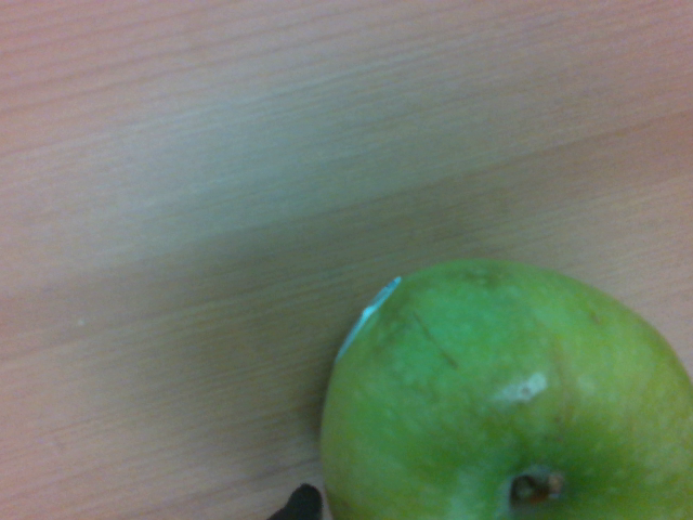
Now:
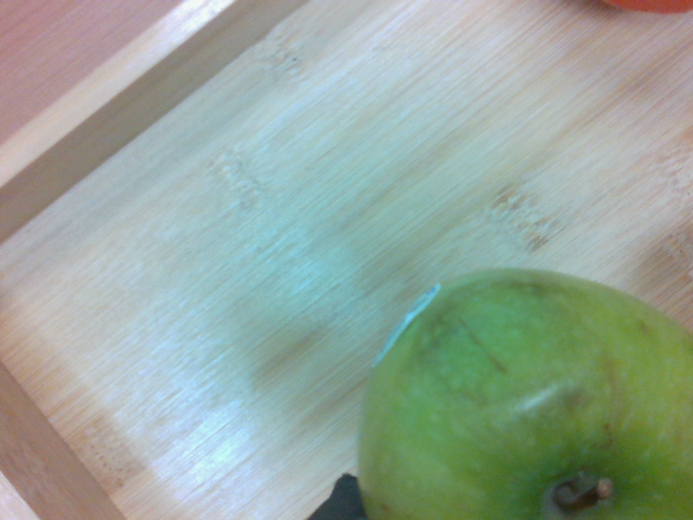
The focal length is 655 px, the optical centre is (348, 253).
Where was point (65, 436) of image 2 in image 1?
out of view
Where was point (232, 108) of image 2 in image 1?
out of view
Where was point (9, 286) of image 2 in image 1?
out of view
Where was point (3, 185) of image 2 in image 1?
out of view
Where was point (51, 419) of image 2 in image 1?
out of view
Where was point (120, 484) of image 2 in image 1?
out of view
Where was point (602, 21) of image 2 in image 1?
out of view
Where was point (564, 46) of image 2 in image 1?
out of view
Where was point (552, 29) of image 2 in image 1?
out of view
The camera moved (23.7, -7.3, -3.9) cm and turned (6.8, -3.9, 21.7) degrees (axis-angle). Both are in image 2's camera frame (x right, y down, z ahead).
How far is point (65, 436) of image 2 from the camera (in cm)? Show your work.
Match in image 1: out of view, so can't triangulate
Estimated depth ≈ 17.0 cm
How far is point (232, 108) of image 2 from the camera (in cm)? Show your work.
Match in image 1: out of view, so can't triangulate
Estimated depth ≈ 17.5 cm
